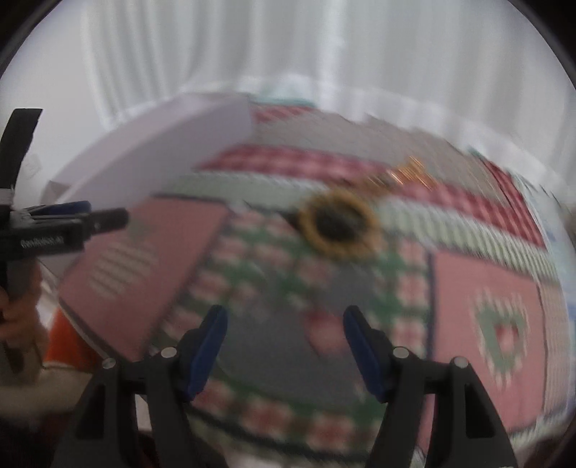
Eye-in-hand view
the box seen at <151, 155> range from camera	11.0 in
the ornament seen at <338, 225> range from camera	8.8 in
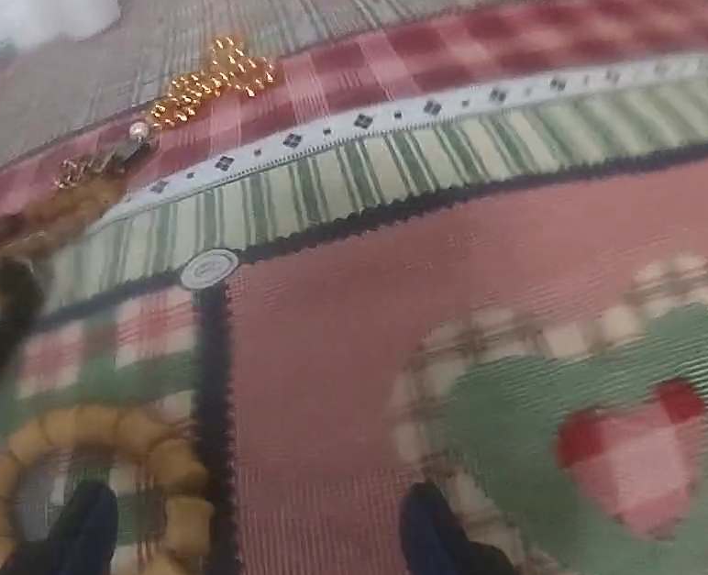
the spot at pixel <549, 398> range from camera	6.0 in
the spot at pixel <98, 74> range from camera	15.0 in
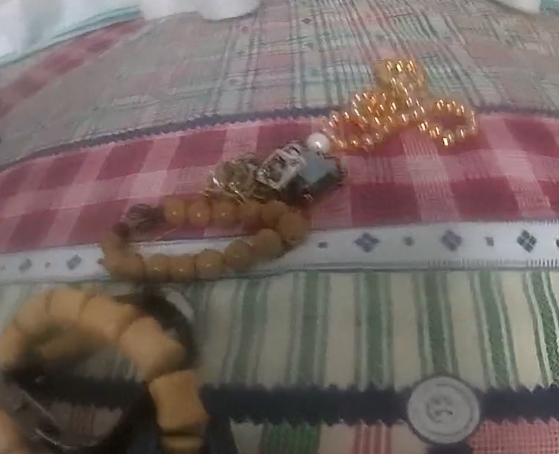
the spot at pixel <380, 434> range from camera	4.3 in
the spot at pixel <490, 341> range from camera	4.9 in
